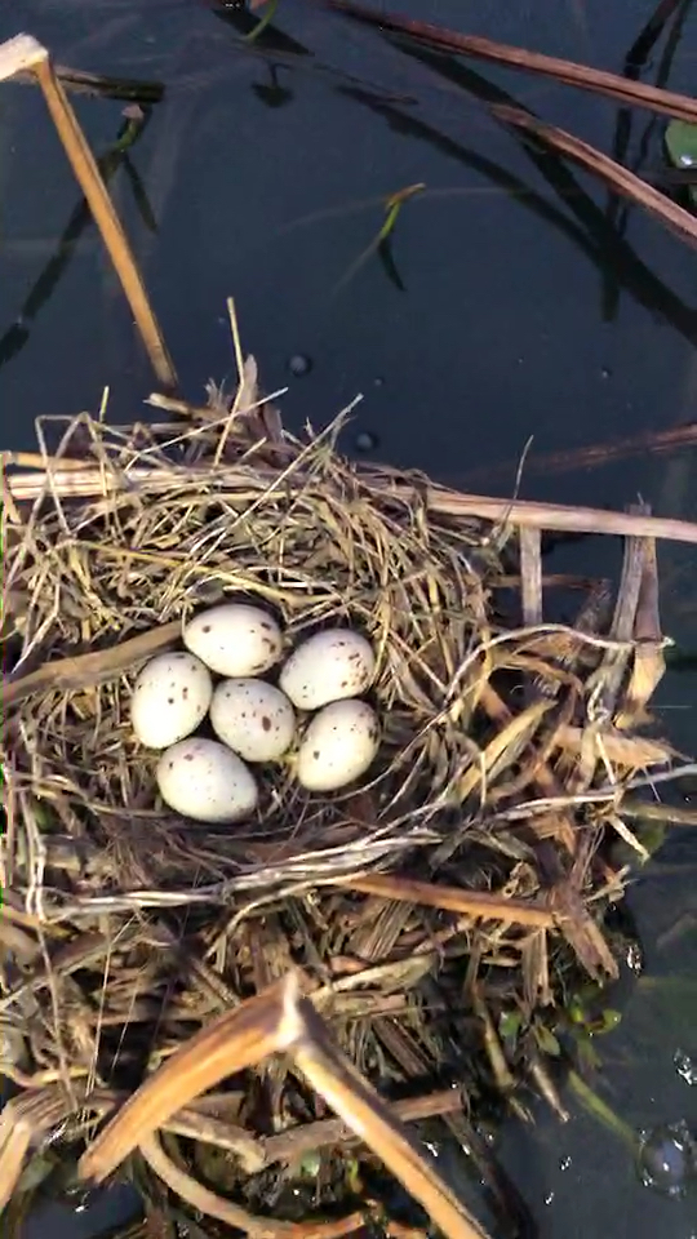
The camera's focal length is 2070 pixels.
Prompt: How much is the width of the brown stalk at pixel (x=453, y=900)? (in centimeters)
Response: 0.9

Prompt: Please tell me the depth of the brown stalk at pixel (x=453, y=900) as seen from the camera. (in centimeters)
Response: 78.1

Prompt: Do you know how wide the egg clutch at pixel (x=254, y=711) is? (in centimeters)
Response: 9.9

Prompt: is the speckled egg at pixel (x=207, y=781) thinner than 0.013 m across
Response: no

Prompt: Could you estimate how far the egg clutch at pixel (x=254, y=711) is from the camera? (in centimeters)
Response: 86.6

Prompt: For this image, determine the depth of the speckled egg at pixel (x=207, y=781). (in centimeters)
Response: 84.3

